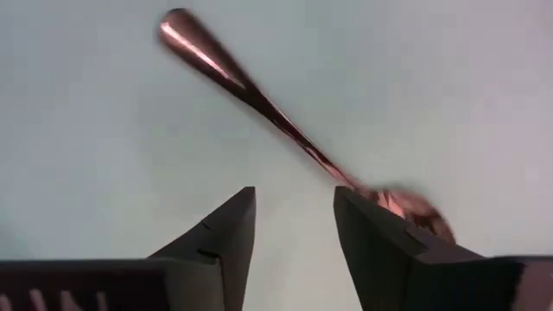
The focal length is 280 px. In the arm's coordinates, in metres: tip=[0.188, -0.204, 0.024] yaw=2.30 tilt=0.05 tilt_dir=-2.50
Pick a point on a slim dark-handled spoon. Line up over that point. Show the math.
Slim dark-handled spoon: pixel (294, 137)
Going straight down, the gripper lands at: (297, 173)
Gap right in the image: about -0.001 m
Gap up in the image: about 0.018 m
Image right, in the arm's axes = (cos(yaw), sin(yaw)) = (cos(2.30), sin(2.30)) = (-0.666, 0.746)
Image up, in the arm's axes = (-sin(yaw), cos(yaw)) = (-0.746, -0.666)
Move = gap right * image right + gap up * image up = -0.001 * (-0.666, 0.746) + 0.018 * (-0.746, -0.666) = (-0.013, -0.013) m
Target = tip + move = (0.188, -0.204) + (-0.013, -0.013) = (0.175, -0.217) m
Length of the move = sqrt((-0.013)^2 + (-0.013)^2) = 0.018 m
Lined up to begin with (within 0.02 m)? 0.018 < 0.02, so yes
